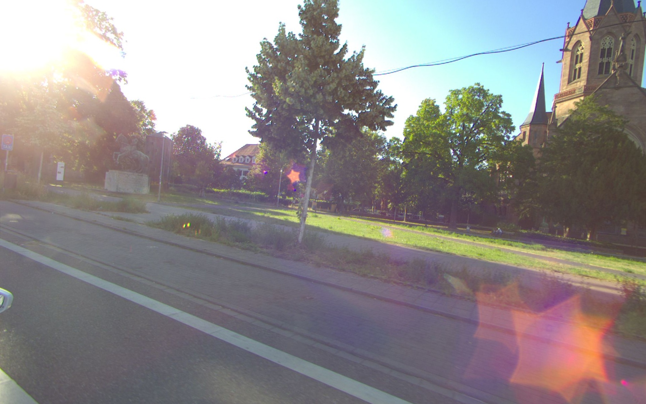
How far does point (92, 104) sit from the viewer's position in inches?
1202

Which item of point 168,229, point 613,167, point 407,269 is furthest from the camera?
point 613,167

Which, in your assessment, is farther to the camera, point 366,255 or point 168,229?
point 168,229

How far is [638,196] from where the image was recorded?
2928 cm

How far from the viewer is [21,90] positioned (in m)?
37.1

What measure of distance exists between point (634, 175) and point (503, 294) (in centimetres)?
3307

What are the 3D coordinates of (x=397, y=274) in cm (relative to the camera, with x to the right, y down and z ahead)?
(163, 136, 737)

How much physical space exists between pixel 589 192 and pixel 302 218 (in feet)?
107

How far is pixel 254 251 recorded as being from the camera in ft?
28.0

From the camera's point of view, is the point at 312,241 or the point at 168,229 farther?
the point at 168,229

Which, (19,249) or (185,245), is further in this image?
(185,245)

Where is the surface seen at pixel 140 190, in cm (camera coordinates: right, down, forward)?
(-1622, -178, 2929)

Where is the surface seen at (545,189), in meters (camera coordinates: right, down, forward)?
(22.03, -2.04, 33.03)

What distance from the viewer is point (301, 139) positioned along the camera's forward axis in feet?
28.6

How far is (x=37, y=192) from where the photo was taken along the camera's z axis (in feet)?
54.3

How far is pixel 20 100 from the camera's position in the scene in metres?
36.8

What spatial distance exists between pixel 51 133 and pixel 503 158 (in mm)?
40516

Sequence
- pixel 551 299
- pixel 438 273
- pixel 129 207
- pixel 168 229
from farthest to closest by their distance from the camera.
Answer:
pixel 129 207 → pixel 168 229 → pixel 438 273 → pixel 551 299

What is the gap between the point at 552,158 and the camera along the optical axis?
113 feet

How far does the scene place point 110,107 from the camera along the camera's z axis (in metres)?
31.7

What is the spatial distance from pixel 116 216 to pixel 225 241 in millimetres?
5299

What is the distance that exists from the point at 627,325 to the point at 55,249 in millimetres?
10542

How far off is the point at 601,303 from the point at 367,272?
441cm
